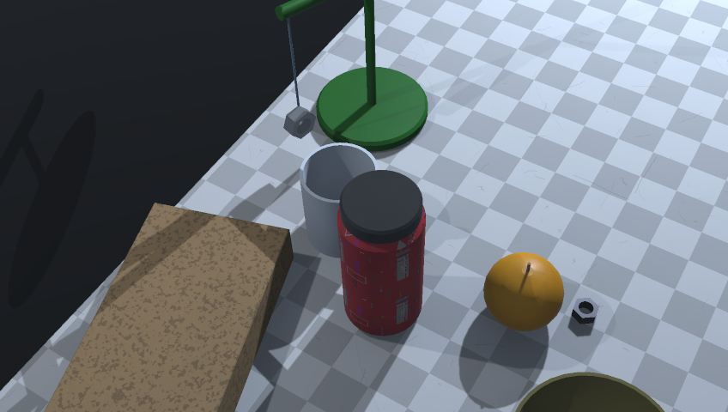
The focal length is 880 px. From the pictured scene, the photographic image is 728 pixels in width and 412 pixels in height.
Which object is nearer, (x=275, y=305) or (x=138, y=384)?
(x=138, y=384)

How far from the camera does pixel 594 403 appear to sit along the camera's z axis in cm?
68.1

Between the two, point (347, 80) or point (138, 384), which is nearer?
point (138, 384)

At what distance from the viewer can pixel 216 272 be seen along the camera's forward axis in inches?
28.81

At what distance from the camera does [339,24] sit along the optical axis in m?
1.346

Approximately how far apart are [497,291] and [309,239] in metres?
0.187

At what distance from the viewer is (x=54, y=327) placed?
40.41 inches

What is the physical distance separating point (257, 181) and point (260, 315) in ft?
0.570

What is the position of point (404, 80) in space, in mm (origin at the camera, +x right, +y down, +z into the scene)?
(42, -131, 914)

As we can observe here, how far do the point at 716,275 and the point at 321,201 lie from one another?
35.1cm

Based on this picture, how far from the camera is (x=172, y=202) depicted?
3.732 feet

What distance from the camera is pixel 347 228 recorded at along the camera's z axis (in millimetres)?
644

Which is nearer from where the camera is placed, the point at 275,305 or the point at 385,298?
the point at 385,298

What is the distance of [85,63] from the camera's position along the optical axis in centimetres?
89.3

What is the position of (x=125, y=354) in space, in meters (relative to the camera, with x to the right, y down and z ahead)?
(-0.186, 0.116, 0.686)

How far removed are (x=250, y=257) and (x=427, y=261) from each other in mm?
160

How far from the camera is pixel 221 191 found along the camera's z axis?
844 millimetres
